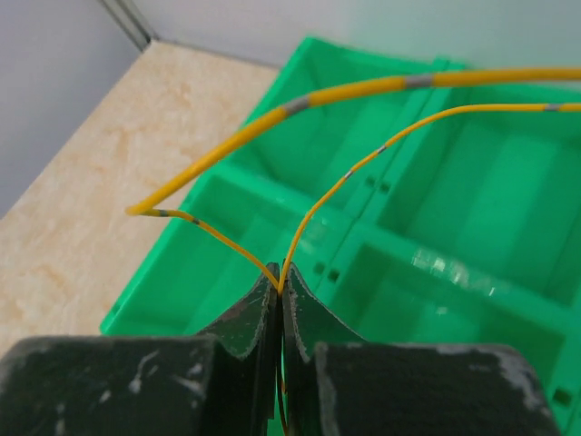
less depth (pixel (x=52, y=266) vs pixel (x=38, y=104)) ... Pixel (x=52, y=266)
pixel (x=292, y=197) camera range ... 226 millimetres
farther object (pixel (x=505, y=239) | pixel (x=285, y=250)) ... Pixel (x=285, y=250)
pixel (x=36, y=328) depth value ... 356 millimetres
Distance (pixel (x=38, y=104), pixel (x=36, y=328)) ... 312 millimetres
